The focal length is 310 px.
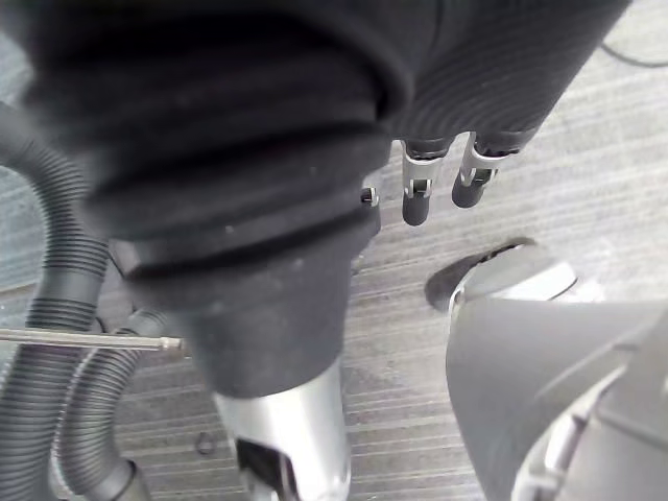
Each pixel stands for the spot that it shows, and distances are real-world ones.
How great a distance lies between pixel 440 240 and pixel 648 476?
1.548 feet

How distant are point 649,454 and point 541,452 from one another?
0.118ft

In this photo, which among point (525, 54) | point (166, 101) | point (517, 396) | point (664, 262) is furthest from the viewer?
point (664, 262)

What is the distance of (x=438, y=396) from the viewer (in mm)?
559

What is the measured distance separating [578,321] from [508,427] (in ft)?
0.233

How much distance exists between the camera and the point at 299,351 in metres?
0.056

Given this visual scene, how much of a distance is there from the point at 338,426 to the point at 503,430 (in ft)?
0.396

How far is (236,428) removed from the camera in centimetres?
6.2

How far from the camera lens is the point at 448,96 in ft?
0.239

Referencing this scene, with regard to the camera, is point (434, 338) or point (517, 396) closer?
point (517, 396)

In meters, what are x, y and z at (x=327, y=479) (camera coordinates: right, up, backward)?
(0.000, -0.049, -0.071)

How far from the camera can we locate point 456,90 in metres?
0.071

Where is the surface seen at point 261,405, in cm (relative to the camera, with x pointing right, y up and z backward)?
(-1.2, -2.6, -5.9)

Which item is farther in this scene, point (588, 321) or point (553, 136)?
point (553, 136)

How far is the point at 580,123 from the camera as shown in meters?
0.522

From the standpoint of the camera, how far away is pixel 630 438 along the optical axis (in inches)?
4.62

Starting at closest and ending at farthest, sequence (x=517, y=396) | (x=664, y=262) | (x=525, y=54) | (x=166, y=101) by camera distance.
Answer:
(x=166, y=101)
(x=525, y=54)
(x=517, y=396)
(x=664, y=262)

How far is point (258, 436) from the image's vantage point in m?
0.061

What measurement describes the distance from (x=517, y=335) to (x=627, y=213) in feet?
1.778

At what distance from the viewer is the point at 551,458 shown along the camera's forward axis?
5.20 inches

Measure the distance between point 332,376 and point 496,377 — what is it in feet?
0.371

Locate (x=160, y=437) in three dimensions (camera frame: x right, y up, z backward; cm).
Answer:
(-34.6, -36.5, -66.4)

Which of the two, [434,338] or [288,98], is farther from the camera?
[434,338]
